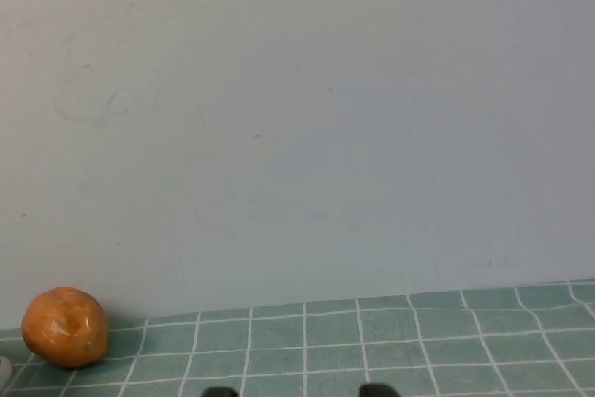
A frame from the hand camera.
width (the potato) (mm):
72
